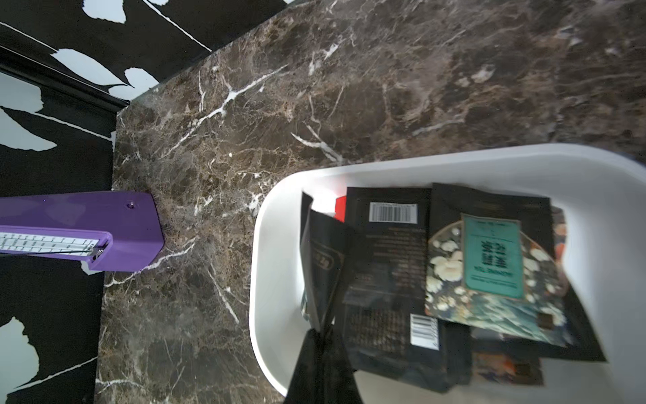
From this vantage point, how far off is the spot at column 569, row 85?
The camera sees the spot at column 569, row 85 at a depth of 16.6 centimetres.
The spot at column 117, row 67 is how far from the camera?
Along the camera's viewing axis, the spot at column 117, row 67 is 42.2 centimetres out.
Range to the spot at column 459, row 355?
Along the camera's viewing axis, the spot at column 459, row 355 is 13.7 centimetres out.
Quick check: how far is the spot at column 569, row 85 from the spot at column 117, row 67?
The distance of the spot at column 569, row 85 from the spot at column 117, row 67 is about 63.7 centimetres.
